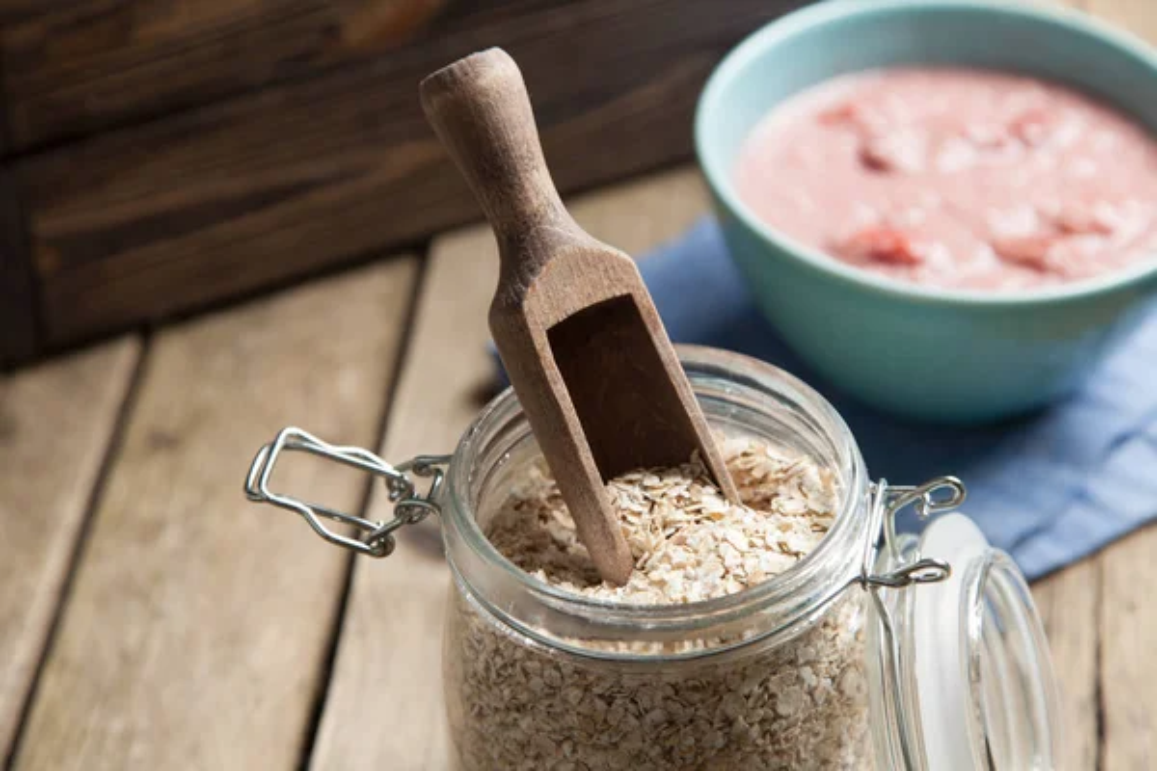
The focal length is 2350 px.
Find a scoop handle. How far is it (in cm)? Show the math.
Location: (496, 145)
Edges: (459, 60), (544, 259)
Apparent span = √((544 - 459)² + (259 - 60)²) = 216 px
Actual span ≈ 4.8 cm
Depth = focal length · actual span / apparent span = 2350 · 4.8 / 216 = 52.2 cm
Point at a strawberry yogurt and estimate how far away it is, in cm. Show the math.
Location: (955, 180)
Edges: (739, 160), (1156, 199)
Apparent span = √((1156 - 739)² + (199 - 160)²) = 419 px
Actual span ≈ 13.7 cm
Depth = focal length · actual span / apparent span = 2350 · 13.7 / 419 = 76.8 cm
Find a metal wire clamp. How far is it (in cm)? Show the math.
Location: (357, 459)
Edges: (249, 473), (436, 505)
Apparent span = √((436 - 249)² + (505 - 473)²) = 190 px
Actual span ≈ 4.5 cm
Depth = focal length · actual span / apparent span = 2350 · 4.5 / 190 = 55.7 cm
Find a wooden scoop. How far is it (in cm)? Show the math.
Location: (565, 315)
Edges: (465, 60), (631, 569)
Apparent span = √((631 - 465)² + (569 - 60)²) = 535 px
Actual span ≈ 12.1 cm
Depth = focal length · actual span / apparent span = 2350 · 12.1 / 535 = 53.1 cm
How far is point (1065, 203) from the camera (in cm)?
74.9
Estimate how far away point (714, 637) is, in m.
0.514
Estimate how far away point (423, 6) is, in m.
0.826
